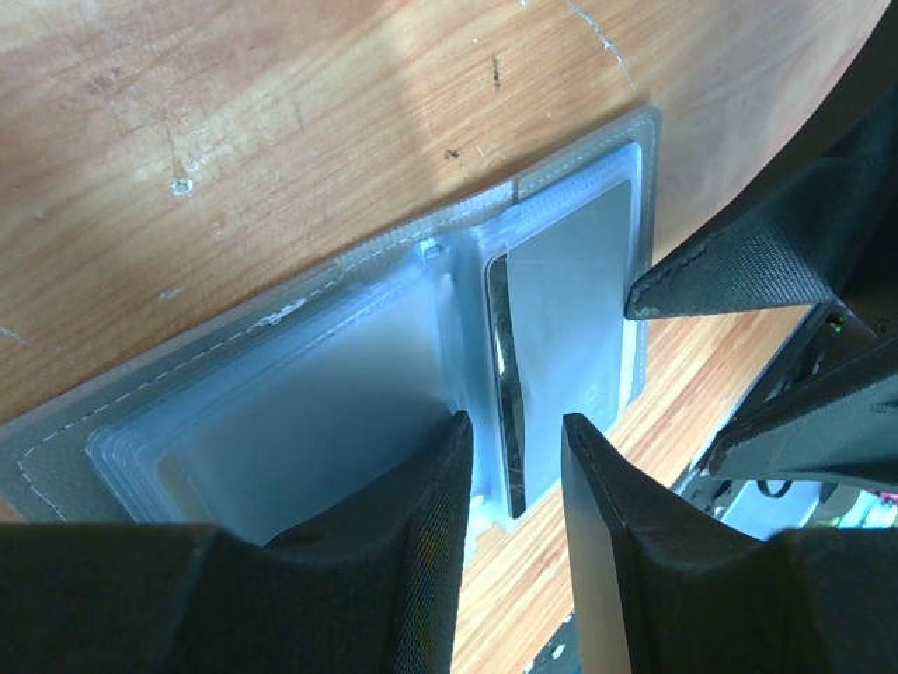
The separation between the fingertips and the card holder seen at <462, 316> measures 3 cm.
